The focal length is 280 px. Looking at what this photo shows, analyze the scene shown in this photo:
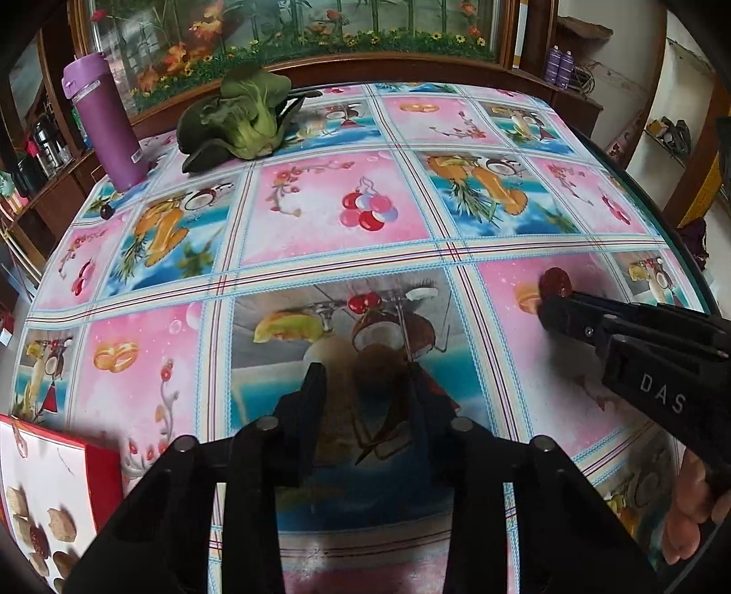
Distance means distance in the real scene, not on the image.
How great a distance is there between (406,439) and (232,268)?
142 mm

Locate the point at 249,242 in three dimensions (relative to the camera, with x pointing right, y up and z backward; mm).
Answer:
(-77, 40, -178)

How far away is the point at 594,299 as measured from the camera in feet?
0.39

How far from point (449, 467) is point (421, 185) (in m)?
0.20

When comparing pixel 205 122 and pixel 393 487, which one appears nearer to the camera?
pixel 393 487

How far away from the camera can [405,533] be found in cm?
8.8

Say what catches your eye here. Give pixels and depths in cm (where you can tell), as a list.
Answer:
- red-rimmed white tray (103,475)
- brown round fruit (556,283): 14.5 cm
- green bok choy (238,124): 20.2 cm
- small dark fruit (106,210)
- purple bottle (108,124)

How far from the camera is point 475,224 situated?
0.593 ft

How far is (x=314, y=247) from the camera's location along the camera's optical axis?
0.564ft

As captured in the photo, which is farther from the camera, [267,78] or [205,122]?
[267,78]

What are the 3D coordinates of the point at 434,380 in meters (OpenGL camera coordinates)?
(0.034, -0.037, -0.126)

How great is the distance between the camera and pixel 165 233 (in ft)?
0.64

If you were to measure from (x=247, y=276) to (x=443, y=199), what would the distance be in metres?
0.15

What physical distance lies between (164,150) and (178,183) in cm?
17.2

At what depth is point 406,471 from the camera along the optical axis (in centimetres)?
10.4

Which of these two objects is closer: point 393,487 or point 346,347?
point 393,487

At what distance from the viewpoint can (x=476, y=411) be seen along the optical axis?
0.381 feet

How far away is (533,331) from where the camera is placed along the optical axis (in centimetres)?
13.6
